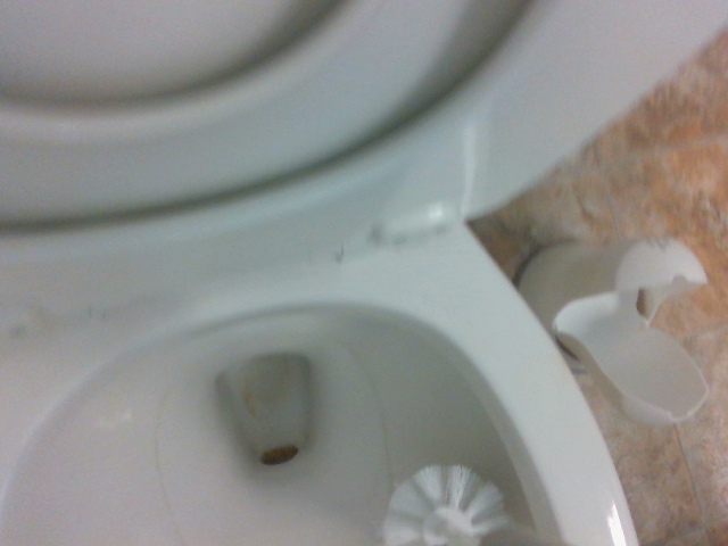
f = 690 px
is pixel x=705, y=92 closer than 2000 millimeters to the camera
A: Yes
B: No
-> A: Yes
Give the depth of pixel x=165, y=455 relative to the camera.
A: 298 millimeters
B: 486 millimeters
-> B: 486 millimeters
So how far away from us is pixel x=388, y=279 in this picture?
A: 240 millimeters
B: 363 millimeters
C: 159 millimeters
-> B: 363 millimeters
